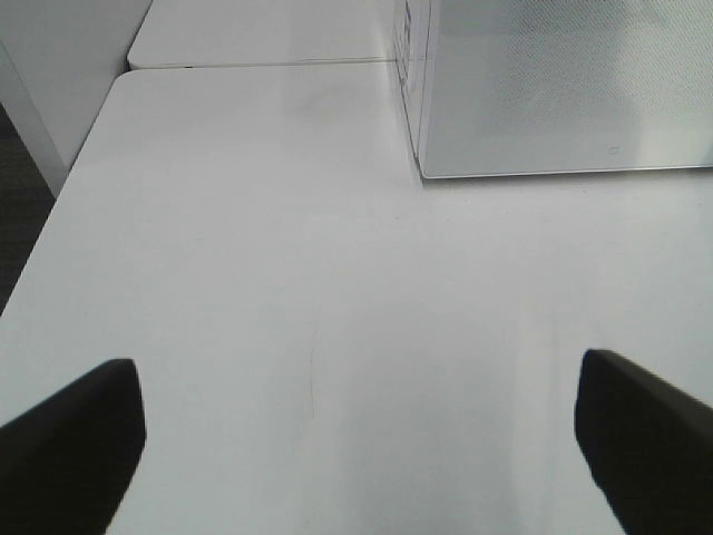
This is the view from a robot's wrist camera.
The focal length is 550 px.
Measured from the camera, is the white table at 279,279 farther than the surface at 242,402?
Yes
